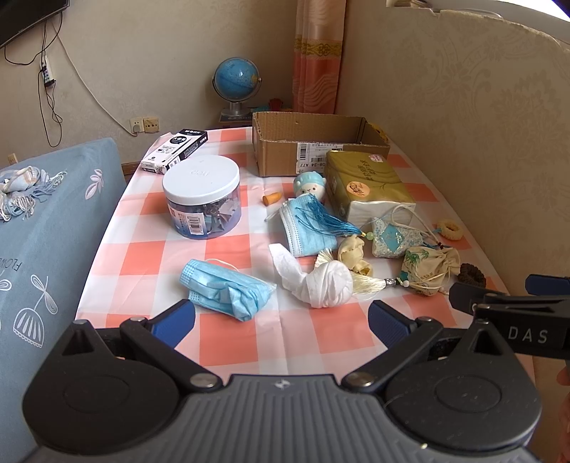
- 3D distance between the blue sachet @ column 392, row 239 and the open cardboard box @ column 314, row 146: 18.9 cm
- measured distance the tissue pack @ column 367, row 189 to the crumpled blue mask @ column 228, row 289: 20.7 cm
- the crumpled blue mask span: 8.9 cm
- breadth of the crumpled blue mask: 4.4 cm
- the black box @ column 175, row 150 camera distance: 46.5 cm
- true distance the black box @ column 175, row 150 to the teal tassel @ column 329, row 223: 34.0 cm
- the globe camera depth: 98.2 cm
